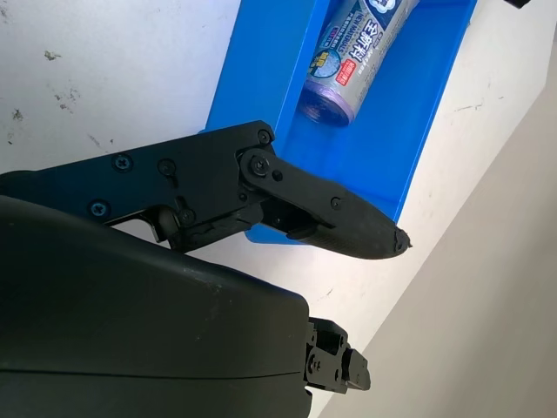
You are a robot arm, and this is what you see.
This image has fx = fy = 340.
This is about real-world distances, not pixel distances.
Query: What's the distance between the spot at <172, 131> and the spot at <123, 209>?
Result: 15.5 cm
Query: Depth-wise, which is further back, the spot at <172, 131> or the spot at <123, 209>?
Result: The spot at <172, 131>
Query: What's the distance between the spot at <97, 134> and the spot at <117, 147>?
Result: 1.2 cm
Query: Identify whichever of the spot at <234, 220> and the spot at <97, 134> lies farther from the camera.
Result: The spot at <97, 134>
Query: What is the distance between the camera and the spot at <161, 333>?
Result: 6.3 cm
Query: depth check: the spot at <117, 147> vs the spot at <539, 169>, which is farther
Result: The spot at <539, 169>
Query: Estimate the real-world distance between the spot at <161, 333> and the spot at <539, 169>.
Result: 78.4 cm
